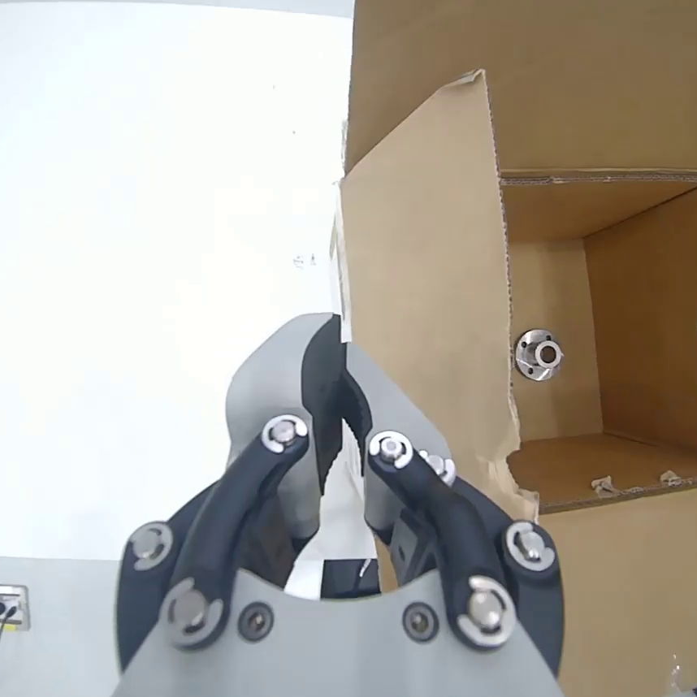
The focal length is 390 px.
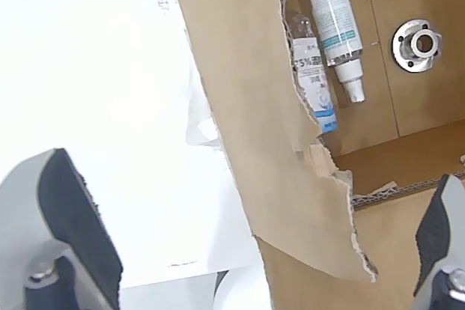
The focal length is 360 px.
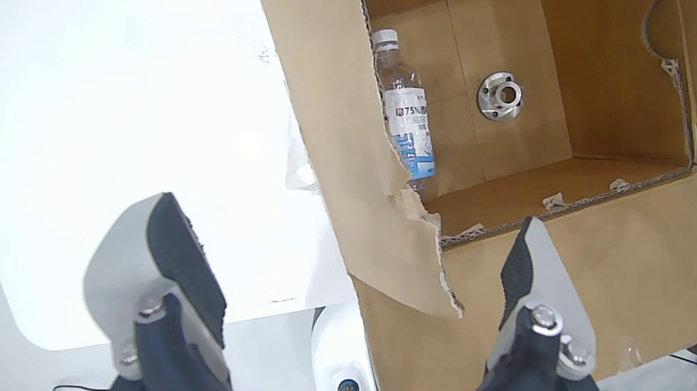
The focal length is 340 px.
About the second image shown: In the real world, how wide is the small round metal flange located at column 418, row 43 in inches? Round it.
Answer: 2 inches.
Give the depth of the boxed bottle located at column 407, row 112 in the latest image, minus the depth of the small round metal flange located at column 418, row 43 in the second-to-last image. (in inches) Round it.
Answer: -2 inches.
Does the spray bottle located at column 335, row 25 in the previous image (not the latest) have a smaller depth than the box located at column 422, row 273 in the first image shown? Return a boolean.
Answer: False
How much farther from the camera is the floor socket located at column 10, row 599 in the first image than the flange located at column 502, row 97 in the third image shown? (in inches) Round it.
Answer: 20 inches.
